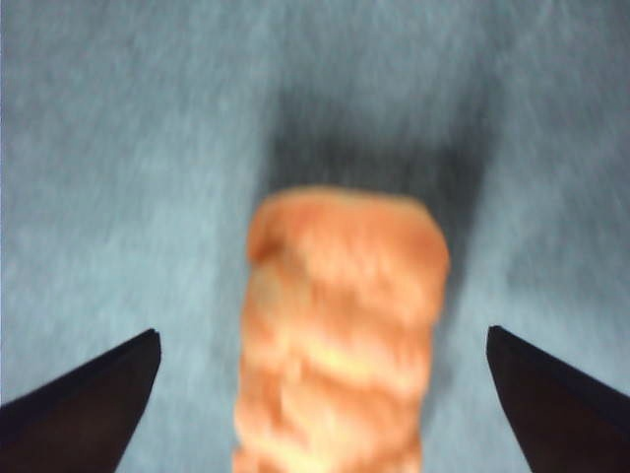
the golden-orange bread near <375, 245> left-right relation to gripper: right
